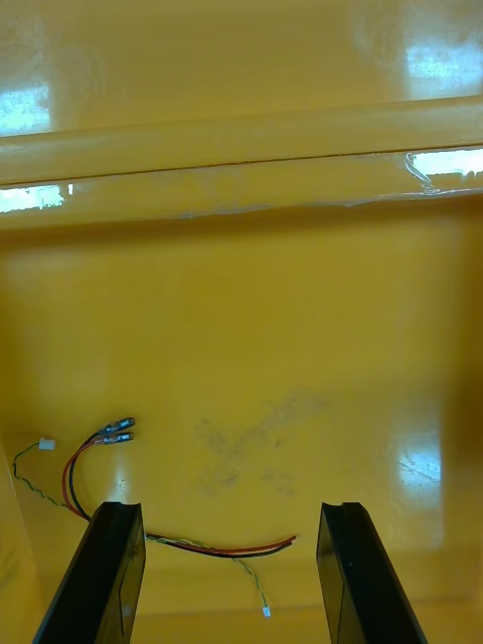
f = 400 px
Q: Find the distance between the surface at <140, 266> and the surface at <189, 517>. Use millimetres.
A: 161
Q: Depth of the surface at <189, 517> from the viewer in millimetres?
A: 251
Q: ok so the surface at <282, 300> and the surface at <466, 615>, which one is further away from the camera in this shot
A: surface at <466, 615>
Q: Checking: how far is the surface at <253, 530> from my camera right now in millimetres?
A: 253
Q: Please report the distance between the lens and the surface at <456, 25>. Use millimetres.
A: 180
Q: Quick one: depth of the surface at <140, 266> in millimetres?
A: 209
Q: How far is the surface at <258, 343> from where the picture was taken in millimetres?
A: 220
